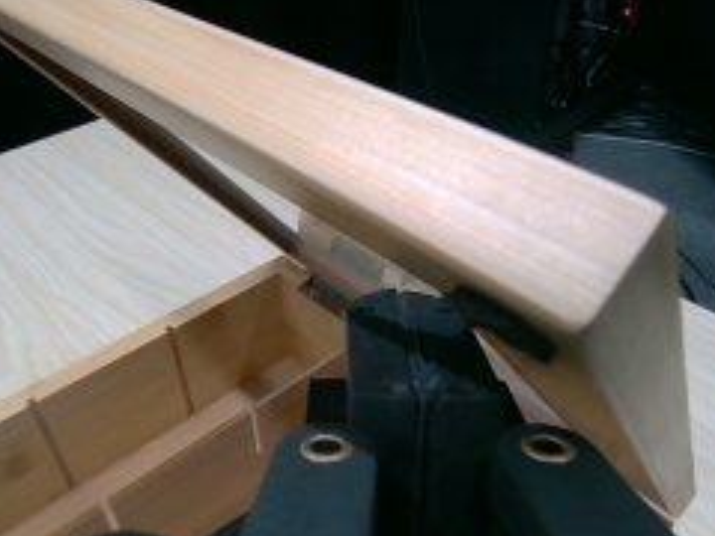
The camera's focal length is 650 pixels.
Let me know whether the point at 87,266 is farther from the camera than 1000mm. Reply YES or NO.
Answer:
NO
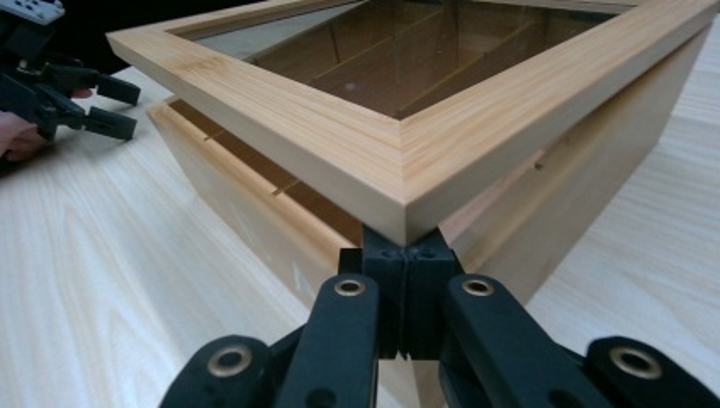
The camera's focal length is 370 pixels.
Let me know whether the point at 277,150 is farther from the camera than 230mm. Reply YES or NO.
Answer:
NO
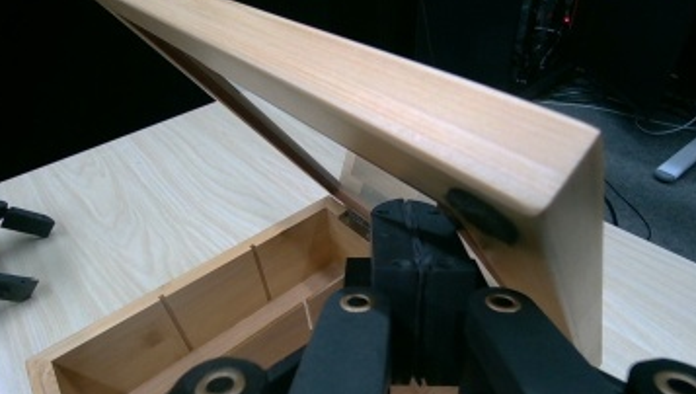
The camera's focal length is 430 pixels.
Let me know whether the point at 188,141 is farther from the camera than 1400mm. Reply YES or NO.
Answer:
NO
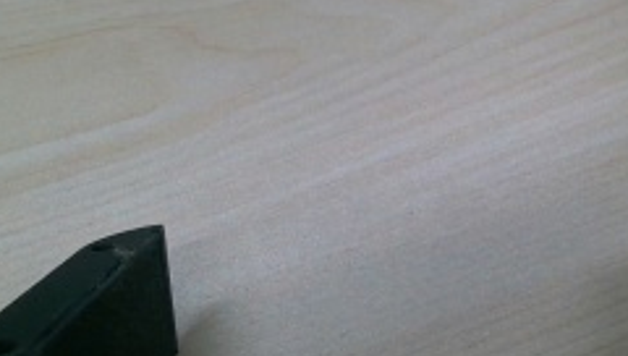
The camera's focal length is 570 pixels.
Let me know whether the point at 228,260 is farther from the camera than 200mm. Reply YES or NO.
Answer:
NO
